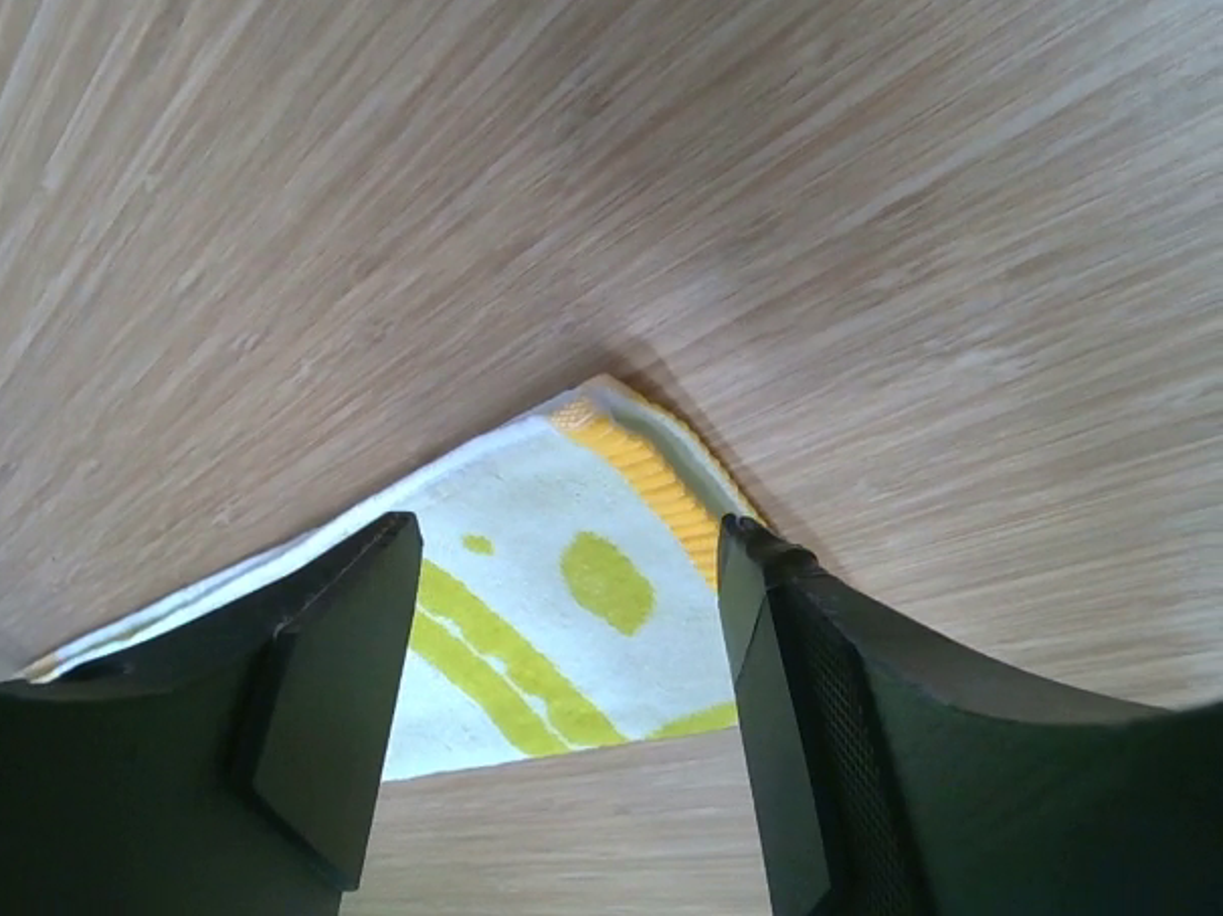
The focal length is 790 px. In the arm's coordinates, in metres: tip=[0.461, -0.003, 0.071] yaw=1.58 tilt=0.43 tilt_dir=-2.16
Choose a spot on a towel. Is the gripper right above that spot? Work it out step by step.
Towel: at (565, 633)
Spot straight below the gripper: (649, 377)
Offset right in the image ≈ -0.022 m
Offset up in the image ≈ -0.104 m
Image right, in the arm's axes = (cos(yaw), sin(yaw)) = (cos(1.58), sin(1.58)) = (-0.009, 1.000)
Image up, in the arm's axes = (-sin(yaw), cos(yaw)) = (-1.000, -0.009)
Move = offset right × image right + offset up × image up = -0.022 × (-0.009, 1.000) + (-0.104) × (-1.000, -0.009) = (0.104, -0.021) m
Target = tip + move = (0.461, -0.003) + (0.104, -0.021) = (0.565, -0.024) m
Length of the move = √(0.104² + (-0.021)²) = 0.106 m
Lined up (within 0.02 m)? 0.106 ≥ 0.02, so no
